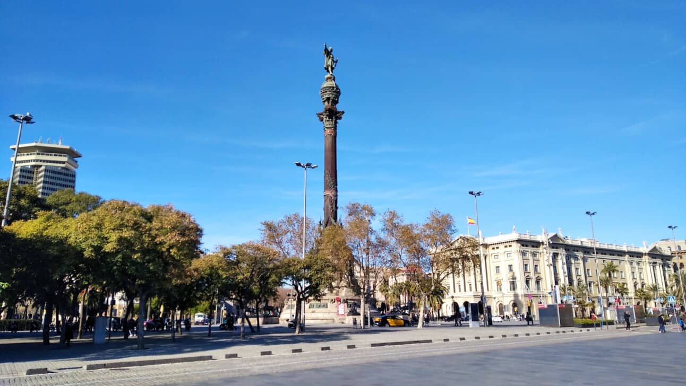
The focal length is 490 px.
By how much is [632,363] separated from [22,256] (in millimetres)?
26179

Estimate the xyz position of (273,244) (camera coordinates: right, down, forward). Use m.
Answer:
(-9.44, 7.05, 66.50)

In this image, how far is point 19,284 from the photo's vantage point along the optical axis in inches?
1010

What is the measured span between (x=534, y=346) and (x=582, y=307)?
169ft

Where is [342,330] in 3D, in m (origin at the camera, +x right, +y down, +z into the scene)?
(-0.02, 11.78, 41.88)

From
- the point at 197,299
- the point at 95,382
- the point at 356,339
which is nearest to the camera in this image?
the point at 95,382

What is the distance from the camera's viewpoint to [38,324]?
5447 cm

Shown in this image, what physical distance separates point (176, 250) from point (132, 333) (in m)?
19.8

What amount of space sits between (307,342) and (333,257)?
21.0 meters

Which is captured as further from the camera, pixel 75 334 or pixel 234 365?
pixel 75 334

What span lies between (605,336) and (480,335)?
8.32 m

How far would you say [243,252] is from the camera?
3133 centimetres

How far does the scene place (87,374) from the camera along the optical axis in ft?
51.1

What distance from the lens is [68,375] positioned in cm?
1527

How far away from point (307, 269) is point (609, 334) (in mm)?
22787

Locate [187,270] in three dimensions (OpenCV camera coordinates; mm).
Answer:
(-9409, 4696, 29469)

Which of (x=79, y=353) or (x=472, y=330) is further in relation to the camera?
(x=472, y=330)

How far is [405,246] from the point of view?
1843 inches

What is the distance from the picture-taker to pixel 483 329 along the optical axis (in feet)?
145

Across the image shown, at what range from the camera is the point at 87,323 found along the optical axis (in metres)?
42.6

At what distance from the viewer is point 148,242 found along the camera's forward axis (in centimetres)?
2508

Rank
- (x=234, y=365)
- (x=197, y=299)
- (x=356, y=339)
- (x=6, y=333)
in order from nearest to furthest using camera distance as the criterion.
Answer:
(x=234, y=365) < (x=356, y=339) < (x=197, y=299) < (x=6, y=333)

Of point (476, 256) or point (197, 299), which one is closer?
point (197, 299)
